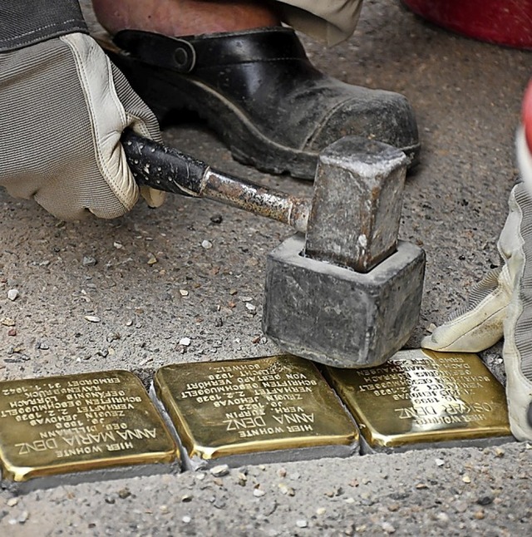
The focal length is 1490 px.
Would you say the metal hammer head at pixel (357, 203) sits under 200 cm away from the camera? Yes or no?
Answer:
Yes
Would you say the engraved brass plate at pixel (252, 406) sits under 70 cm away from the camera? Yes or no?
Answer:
No
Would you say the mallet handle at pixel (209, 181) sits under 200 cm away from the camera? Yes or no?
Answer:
Yes
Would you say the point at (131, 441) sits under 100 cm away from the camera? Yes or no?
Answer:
Yes
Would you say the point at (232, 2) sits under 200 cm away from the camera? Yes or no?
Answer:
Yes
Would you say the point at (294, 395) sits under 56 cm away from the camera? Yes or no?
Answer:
No
